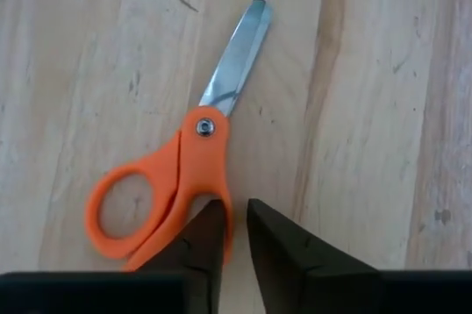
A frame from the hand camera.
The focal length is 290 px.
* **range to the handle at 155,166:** 10.3 cm
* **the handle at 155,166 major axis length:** 4.4 cm
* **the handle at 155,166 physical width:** 2.5 cm
